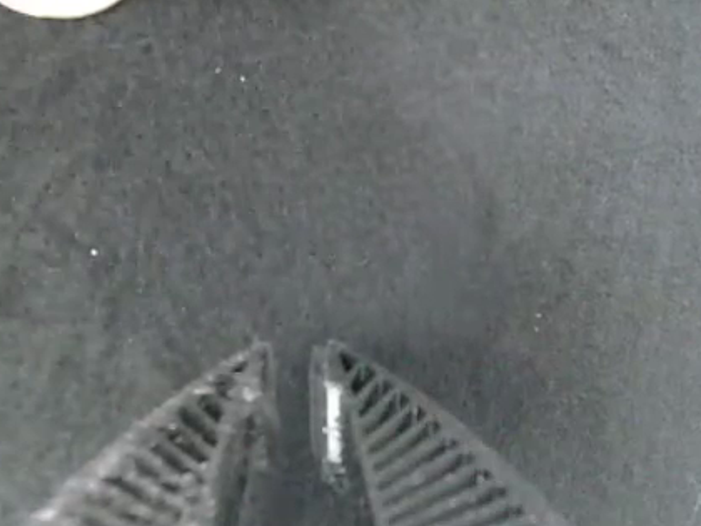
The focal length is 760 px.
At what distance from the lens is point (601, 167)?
0.190m

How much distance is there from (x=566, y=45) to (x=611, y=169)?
0.033m

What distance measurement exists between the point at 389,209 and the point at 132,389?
6.6 centimetres

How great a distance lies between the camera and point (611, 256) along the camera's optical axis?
0.187m

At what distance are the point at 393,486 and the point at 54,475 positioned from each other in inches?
2.68

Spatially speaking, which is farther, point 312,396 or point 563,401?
point 563,401

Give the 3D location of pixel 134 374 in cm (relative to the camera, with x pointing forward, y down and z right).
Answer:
(14.2, 2.1, -4.1)

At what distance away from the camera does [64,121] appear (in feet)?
0.475

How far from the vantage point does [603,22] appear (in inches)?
7.76

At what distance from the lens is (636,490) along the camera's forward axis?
179mm

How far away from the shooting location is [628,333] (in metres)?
0.185

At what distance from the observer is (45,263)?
0.139 meters

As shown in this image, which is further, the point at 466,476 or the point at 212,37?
the point at 212,37

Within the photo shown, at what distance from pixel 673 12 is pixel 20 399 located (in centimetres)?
18.6

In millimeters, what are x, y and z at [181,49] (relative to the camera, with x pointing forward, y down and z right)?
(155, -44, -35)

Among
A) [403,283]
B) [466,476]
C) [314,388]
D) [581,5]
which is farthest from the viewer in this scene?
[581,5]

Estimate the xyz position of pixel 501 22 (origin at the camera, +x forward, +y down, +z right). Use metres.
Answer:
(0.185, -0.058, 0.037)

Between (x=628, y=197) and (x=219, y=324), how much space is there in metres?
0.108

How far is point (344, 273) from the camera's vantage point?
16.0 cm

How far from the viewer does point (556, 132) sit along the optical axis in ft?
0.611

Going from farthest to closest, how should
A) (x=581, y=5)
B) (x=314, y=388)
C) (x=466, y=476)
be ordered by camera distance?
(x=581, y=5) → (x=314, y=388) → (x=466, y=476)

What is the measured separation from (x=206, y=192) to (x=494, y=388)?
0.250 ft

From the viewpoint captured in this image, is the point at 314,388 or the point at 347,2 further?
the point at 347,2
